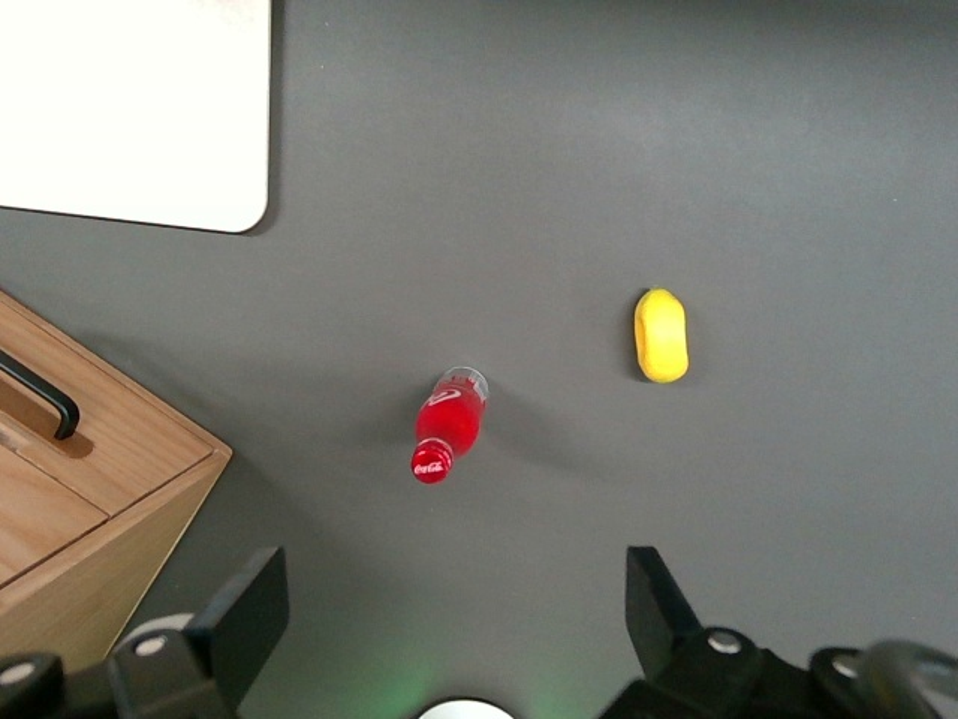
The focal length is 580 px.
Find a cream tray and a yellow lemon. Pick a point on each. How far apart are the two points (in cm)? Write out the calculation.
Cream tray: pixel (136, 113), depth: about 53.8 cm
Yellow lemon: pixel (659, 334), depth: about 50.2 cm
Gap across the image: about 52.4 cm
Depth gap = 53.8 - 50.2 = 3.6 cm
Total distance = sqrt(gap across the image^2 + depth gap^2) = sqrt(52.4^2 + 3.6^2) = 52.5 cm
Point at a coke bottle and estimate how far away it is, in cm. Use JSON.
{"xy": [451, 427], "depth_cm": 44.2}
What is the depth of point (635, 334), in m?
0.540
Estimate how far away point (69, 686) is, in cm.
9.8
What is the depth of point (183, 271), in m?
0.571
